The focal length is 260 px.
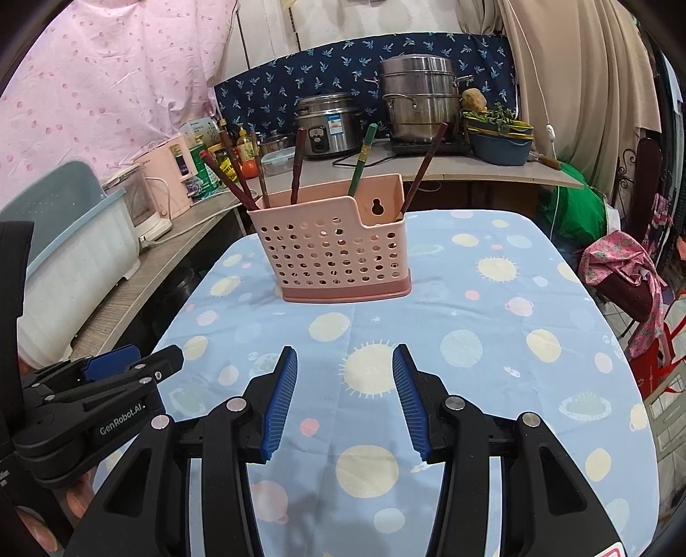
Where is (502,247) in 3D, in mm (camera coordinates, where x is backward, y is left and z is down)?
(-388, -265, -68)

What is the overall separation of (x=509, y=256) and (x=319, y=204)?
306mm

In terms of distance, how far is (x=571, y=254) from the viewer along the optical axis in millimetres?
777

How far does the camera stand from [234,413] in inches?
2.76

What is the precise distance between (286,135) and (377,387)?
3.821 feet

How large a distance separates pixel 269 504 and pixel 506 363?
269 mm

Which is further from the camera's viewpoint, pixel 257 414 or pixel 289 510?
pixel 289 510

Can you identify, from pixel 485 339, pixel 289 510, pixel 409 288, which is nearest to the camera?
pixel 289 510

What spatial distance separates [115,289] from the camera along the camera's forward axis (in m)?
0.410

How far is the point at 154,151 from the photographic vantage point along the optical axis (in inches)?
21.91

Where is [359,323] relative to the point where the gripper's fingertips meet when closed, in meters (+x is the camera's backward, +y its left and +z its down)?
(-0.196, -0.016, 0.007)

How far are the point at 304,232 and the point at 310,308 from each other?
111 mm

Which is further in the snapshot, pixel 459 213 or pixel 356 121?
pixel 356 121

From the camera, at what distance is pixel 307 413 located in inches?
9.57

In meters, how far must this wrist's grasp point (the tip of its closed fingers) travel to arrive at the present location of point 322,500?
0.151

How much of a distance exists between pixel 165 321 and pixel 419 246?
68.7 cm

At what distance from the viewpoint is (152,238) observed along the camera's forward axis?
549 mm

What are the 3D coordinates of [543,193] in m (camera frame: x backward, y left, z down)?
(-0.726, -0.729, -0.347)

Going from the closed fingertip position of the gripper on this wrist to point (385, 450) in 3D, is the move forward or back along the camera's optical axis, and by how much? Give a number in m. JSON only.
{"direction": "forward", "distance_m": 0.071}

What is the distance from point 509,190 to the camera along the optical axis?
0.711 meters

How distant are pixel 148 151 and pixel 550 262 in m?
1.006

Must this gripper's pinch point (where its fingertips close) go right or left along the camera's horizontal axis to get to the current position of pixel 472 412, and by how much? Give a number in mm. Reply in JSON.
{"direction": "right", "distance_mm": 38}

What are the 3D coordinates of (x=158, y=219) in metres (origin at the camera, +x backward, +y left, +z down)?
(-0.604, 0.530, -0.197)

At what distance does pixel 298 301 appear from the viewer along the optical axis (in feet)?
1.242

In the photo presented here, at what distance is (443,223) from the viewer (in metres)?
0.479

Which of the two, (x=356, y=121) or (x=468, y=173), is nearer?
(x=468, y=173)

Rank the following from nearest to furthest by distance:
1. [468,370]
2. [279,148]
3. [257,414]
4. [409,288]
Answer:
[257,414], [468,370], [409,288], [279,148]
